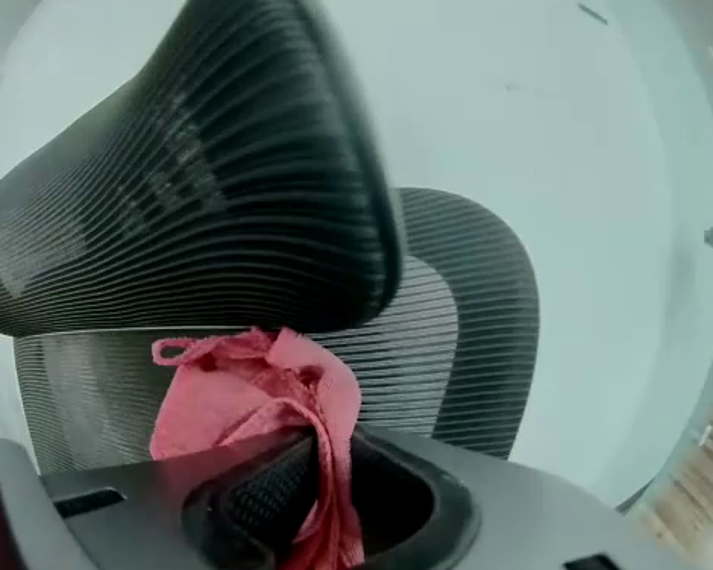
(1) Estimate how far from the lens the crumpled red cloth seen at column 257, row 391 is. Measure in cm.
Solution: ~9.5 cm
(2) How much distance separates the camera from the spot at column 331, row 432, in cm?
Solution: ~8.5 cm
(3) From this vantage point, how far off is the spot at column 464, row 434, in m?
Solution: ~0.099 m
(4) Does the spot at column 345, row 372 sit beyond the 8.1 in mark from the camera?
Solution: no
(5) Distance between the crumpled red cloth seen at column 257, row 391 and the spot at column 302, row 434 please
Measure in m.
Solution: ~0.031 m
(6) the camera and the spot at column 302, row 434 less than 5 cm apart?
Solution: no
